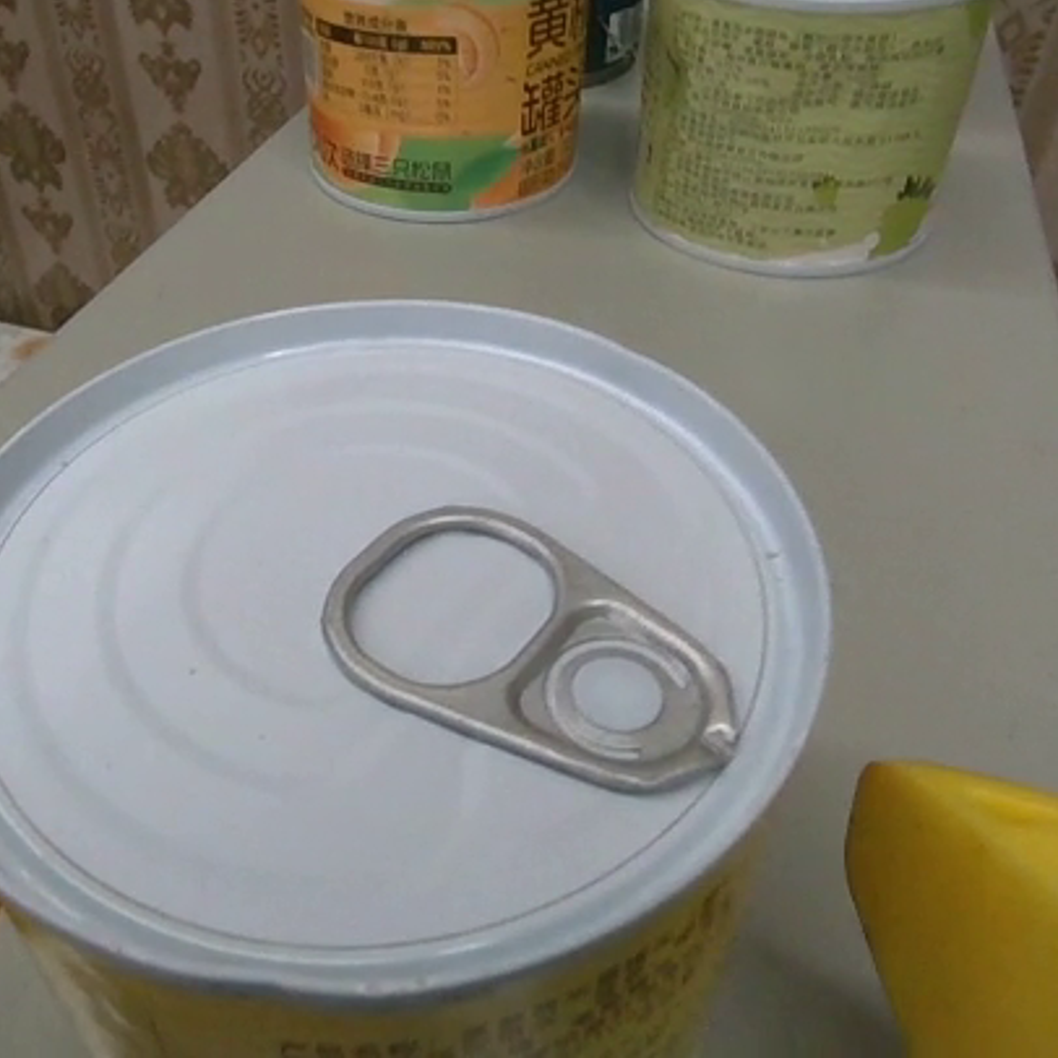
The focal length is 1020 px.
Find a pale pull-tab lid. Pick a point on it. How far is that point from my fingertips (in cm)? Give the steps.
Where the fingertips would meet: at (427, 819), depth ~ 9.3 cm
Pale pull-tab lid: at (353, 642), depth ~ 8.0 cm
Forward = object depth - fingertip depth = 8.0 - 9.3 = -1.3 cm
Right of the fingertips ~ -0.6 cm
Down from the fingertips ~ -1.9 cm
Straight-line distance = sqrt(forward**2 + right**2 + down**2) = sqrt((-1.3)**2 + (-0.6)**2 + (-1.9)**2) = 2.4 cm
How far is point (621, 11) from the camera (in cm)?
31.9
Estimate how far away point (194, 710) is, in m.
0.08
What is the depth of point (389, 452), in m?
0.10
